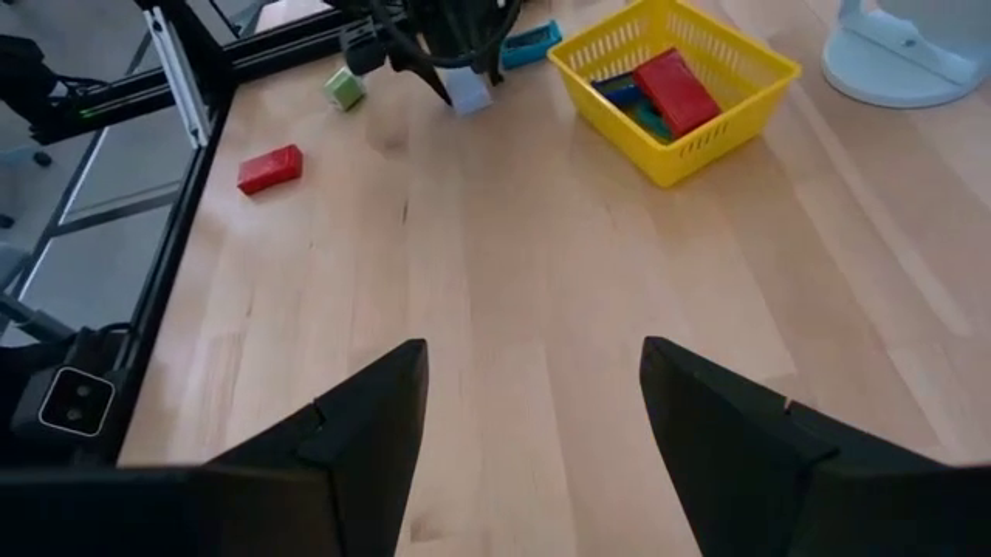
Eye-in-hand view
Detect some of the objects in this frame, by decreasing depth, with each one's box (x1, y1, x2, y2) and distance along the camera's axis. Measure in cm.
1. red block: [237, 144, 302, 195], 48.8 cm
2. blue plastic object: [592, 73, 646, 108], 40.1 cm
3. red block: [633, 48, 720, 138], 37.4 cm
4. light blue round base: [822, 28, 977, 108], 37.4 cm
5. yellow plastic basket: [548, 0, 801, 187], 37.0 cm
6. blue plastic object: [822, 0, 991, 108], 36.6 cm

